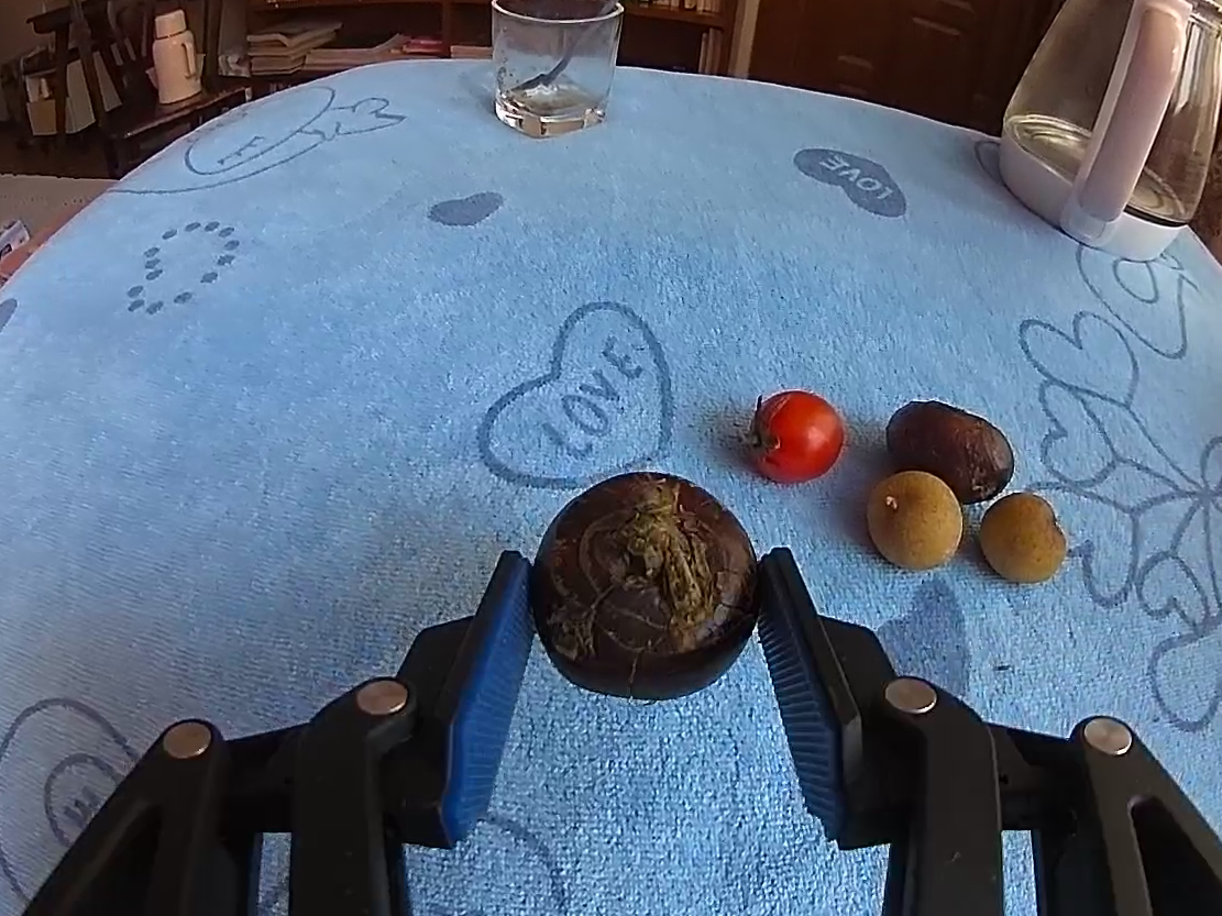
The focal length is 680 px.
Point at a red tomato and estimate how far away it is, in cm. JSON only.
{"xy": [795, 436], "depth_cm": 18.7}
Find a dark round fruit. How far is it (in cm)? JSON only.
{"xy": [642, 580], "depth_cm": 10.5}
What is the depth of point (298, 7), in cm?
180.2
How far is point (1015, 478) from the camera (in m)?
0.206
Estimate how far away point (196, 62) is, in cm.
137.1
